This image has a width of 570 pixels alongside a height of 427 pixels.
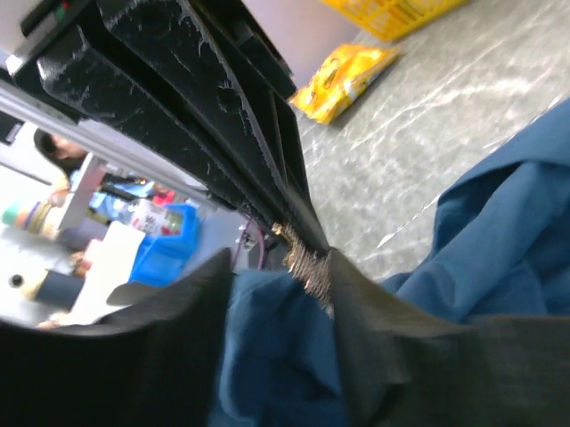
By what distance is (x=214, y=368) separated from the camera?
114 millimetres

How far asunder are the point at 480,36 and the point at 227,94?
407 mm

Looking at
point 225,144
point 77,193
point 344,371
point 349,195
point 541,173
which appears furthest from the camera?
point 77,193

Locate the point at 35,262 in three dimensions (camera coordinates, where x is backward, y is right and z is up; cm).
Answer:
(-238.5, -176.7, -35.4)

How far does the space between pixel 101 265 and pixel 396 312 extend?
108.52 inches

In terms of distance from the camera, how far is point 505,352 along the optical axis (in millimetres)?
31

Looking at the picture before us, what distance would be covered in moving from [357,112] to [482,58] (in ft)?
0.691

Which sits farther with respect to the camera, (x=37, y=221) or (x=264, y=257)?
(x=37, y=221)

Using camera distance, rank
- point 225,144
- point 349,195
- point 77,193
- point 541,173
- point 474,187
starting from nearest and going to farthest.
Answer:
point 225,144 < point 541,173 < point 474,187 < point 349,195 < point 77,193

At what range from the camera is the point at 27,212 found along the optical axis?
236.3 cm

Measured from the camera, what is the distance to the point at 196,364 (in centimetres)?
9.4

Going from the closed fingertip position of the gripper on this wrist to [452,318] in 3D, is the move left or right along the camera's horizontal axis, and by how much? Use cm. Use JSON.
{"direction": "right", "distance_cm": 9.4}

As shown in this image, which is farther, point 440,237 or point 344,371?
point 440,237

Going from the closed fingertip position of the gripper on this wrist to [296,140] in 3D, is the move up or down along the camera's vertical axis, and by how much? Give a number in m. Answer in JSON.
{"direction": "up", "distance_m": 0.055}

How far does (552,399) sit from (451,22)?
1.798 feet

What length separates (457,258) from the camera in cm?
20.7

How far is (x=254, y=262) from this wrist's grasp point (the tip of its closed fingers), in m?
0.484

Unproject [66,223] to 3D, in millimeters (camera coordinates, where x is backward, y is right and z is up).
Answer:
(-1011, -657, -35)

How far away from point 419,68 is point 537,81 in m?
0.188

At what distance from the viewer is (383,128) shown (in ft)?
1.597

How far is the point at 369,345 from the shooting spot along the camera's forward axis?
68mm

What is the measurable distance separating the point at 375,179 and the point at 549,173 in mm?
234

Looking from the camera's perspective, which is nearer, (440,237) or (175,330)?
(175,330)

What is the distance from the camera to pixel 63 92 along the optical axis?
0.355ft

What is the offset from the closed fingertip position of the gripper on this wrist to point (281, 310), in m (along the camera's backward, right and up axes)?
(0.022, 0.002, -0.018)

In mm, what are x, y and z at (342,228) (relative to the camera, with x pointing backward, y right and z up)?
(-463, 67, -22)

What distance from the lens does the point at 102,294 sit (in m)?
2.347
